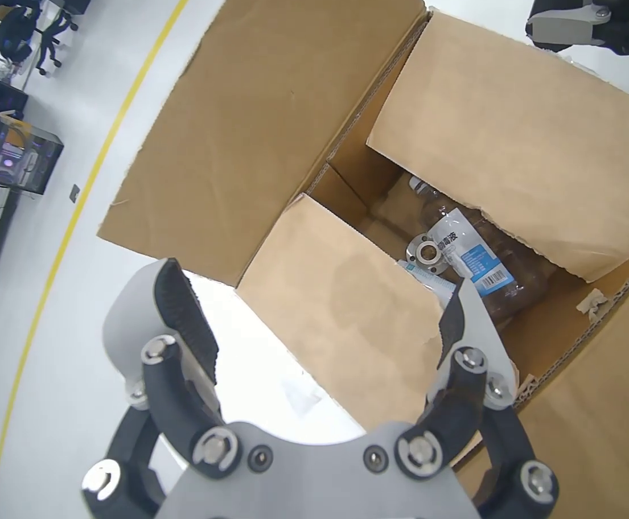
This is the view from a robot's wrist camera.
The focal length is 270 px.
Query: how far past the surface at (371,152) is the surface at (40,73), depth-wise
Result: 214.5 cm.
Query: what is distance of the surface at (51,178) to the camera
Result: 207.4 cm.
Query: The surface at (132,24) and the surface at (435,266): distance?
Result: 275.6 cm.
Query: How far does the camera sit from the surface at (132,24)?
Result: 189.7 cm.
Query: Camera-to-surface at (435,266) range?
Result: 34.0 cm.
